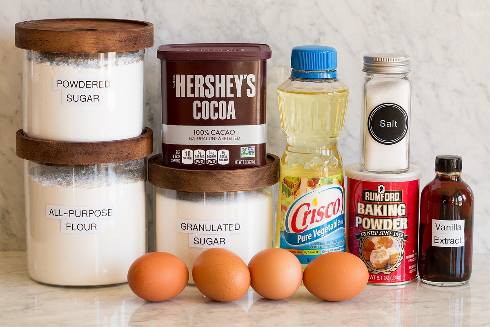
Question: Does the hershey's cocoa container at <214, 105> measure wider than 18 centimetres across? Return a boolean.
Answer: false

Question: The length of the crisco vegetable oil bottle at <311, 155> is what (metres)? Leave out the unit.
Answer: 0.213

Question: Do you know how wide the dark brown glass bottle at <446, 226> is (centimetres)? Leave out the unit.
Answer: 5.1

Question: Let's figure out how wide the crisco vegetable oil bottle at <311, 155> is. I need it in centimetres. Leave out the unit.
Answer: 5.6

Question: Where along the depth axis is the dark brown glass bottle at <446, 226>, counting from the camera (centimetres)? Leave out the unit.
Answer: 84.0

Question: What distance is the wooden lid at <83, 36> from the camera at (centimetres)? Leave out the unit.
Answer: 79.8

